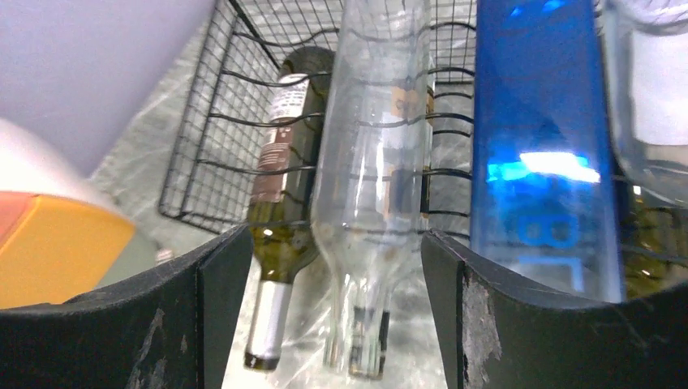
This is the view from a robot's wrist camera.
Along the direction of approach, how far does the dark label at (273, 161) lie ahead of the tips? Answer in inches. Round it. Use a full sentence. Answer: For the fingertips to be even with the dark label at (273, 161), the arm must advance 5 inches.
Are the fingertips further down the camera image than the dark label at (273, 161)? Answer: Yes.
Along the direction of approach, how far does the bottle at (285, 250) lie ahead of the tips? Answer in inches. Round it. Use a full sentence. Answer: For the fingertips to be even with the bottle at (285, 250), the arm must advance 3 inches.
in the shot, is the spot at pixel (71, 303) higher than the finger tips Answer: No.
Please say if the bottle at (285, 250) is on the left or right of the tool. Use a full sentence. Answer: With respect to the fingers, the bottle at (285, 250) is located on the left.
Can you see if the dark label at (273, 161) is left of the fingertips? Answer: yes
